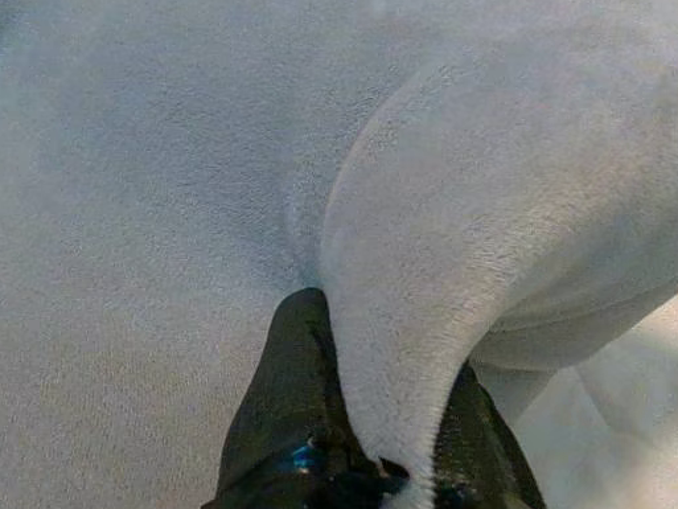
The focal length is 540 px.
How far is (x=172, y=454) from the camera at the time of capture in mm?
87

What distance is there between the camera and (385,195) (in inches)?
2.92

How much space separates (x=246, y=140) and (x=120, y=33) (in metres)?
0.041

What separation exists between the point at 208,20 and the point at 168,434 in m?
0.081

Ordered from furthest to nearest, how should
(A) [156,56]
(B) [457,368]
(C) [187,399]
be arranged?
1. (A) [156,56]
2. (C) [187,399]
3. (B) [457,368]

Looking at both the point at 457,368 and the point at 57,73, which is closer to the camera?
the point at 457,368

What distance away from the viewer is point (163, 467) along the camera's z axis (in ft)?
0.283

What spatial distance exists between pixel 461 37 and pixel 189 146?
0.056 m

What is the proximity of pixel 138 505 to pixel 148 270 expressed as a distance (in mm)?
44

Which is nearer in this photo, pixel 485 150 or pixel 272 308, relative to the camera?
pixel 485 150

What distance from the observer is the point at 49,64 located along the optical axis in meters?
0.126

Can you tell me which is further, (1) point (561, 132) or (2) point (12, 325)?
(2) point (12, 325)

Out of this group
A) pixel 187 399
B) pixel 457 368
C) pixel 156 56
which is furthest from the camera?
pixel 156 56

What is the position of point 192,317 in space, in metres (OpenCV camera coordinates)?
(-0.028, 0.012, 0.101)

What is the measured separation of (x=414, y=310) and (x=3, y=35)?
129 mm

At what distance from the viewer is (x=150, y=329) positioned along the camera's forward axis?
3.93 inches

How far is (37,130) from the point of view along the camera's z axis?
12.4cm

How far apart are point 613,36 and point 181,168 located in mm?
80

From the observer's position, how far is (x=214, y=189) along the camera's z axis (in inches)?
4.30

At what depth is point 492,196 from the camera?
6.8 cm

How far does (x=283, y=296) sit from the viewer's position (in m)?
0.101

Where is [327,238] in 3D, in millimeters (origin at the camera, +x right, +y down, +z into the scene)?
(-2, -2, 84)

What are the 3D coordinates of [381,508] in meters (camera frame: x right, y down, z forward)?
(0.005, 0.028, 0.058)
